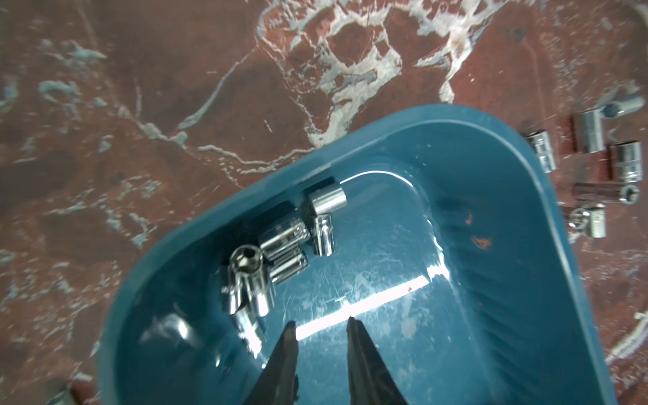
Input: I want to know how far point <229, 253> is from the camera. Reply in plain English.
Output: Point <229, 253> is at a depth of 126 mm.
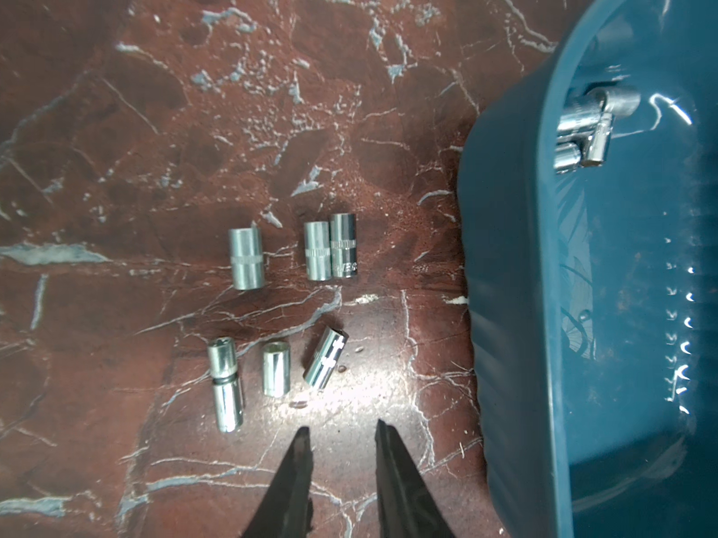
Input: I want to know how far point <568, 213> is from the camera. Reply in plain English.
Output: Point <568, 213> is at a depth of 162 mm.
